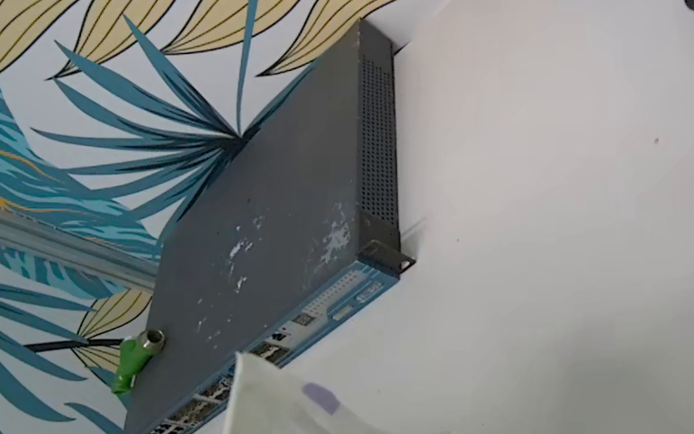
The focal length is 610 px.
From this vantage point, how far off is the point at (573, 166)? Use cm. 38.0 cm
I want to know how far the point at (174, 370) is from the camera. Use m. 0.716 m
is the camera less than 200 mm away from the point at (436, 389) No
